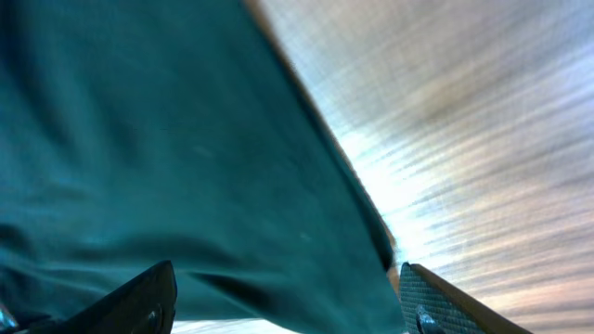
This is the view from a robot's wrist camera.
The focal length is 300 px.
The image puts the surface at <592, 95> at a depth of 0.093 meters.
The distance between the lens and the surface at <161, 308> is 0.084 meters.
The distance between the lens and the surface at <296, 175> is 0.148 meters.
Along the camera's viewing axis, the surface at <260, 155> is 0.149 meters out.
